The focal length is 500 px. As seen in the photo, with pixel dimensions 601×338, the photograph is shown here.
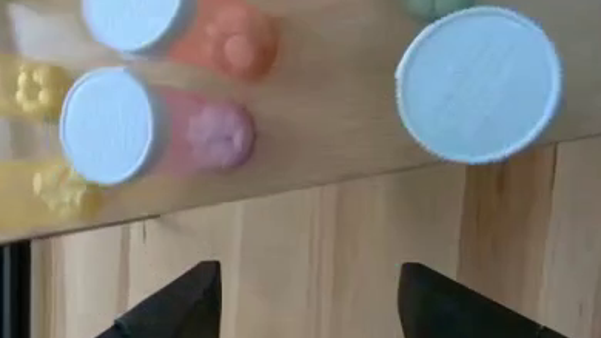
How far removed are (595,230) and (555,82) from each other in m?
0.214

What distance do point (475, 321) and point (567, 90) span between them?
0.085 metres

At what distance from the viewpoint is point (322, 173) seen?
0.157 meters

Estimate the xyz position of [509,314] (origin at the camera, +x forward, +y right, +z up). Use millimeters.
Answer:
(79, 33, -23)

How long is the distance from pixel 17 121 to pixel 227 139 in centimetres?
10.3

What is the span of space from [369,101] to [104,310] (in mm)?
294

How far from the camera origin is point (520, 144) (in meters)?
0.084

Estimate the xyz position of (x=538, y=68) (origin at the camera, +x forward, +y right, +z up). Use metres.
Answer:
(0.083, 0.038, 0.016)

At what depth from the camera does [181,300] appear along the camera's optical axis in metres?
0.081

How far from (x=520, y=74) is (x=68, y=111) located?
0.093 meters

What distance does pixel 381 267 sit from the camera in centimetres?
29.4

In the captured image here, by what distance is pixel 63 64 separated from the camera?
7.33 inches

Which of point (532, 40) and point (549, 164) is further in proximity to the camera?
point (549, 164)

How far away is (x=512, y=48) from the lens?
0.084 meters

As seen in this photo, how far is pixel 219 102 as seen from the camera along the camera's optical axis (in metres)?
0.162

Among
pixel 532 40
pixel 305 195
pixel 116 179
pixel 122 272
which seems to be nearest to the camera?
pixel 532 40

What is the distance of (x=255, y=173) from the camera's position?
6.45 inches

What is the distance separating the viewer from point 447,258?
282 millimetres

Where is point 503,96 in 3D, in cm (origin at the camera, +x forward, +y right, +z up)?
(8.5, 3.3, 1.2)

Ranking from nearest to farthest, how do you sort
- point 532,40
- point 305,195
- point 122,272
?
point 532,40 → point 305,195 → point 122,272

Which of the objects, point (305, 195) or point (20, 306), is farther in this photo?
point (20, 306)

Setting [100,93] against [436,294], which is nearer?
[436,294]

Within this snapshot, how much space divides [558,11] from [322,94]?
6.6 cm
